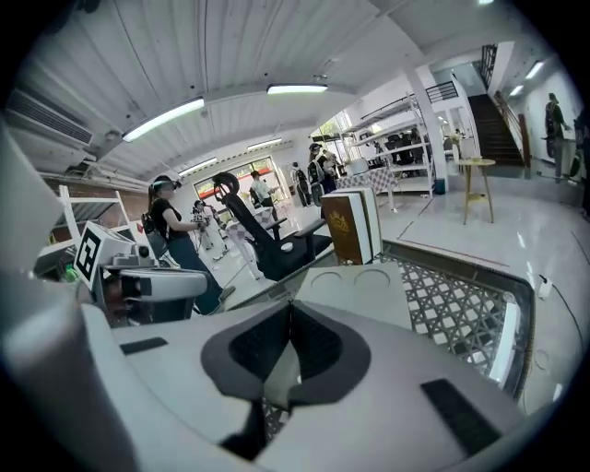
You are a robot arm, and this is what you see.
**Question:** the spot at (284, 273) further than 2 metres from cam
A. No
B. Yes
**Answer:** A. No

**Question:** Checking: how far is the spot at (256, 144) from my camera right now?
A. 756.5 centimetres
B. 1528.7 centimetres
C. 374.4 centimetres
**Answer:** C. 374.4 centimetres

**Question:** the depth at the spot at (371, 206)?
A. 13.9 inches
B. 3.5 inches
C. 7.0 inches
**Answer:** A. 13.9 inches

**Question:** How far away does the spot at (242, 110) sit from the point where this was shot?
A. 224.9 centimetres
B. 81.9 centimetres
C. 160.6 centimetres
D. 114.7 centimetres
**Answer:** A. 224.9 centimetres

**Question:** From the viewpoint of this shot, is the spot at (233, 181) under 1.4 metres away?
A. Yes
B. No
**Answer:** A. Yes

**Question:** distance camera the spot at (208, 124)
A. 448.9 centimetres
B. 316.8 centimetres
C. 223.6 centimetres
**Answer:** C. 223.6 centimetres

